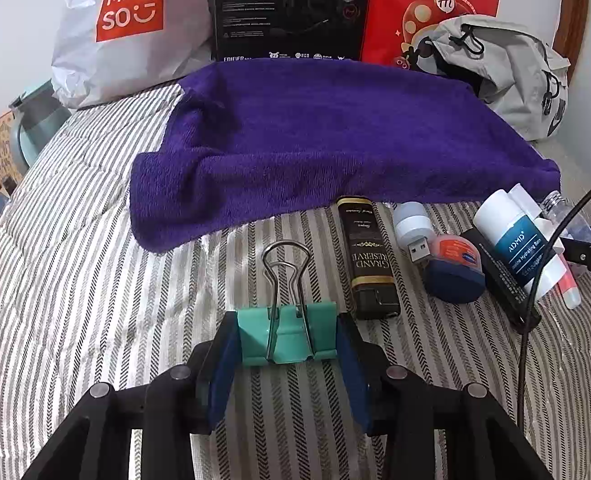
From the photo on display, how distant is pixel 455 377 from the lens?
109 mm

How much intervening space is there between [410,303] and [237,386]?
96 millimetres

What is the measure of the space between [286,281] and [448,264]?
0.282ft

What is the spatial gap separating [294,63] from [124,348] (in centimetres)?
31.2

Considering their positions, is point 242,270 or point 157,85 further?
point 157,85

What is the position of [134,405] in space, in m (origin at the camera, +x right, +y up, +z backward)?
(-0.046, -0.047, -0.059)

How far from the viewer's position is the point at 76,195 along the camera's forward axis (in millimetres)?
177

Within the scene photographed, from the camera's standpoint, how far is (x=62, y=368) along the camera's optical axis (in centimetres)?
9.7

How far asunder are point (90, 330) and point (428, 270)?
18.5cm

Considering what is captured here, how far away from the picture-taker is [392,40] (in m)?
0.308

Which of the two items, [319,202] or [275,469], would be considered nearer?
[275,469]

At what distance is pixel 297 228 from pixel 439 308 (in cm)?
9.4

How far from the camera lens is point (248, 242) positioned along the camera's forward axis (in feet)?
0.510

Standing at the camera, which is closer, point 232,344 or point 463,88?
point 232,344

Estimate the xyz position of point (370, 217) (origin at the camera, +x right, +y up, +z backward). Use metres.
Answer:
(0.044, 0.014, -0.159)

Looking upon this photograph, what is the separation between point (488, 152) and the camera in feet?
0.801

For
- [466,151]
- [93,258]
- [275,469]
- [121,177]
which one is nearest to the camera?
[275,469]

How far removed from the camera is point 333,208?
0.575 feet

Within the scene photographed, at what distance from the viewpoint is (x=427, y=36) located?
11.45 inches

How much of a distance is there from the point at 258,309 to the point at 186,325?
0.041 metres

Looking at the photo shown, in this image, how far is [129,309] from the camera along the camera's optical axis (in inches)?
4.88

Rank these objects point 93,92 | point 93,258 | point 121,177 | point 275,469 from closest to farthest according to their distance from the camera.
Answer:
point 275,469, point 93,258, point 121,177, point 93,92

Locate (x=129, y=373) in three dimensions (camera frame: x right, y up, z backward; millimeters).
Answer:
(-78, -63, -103)
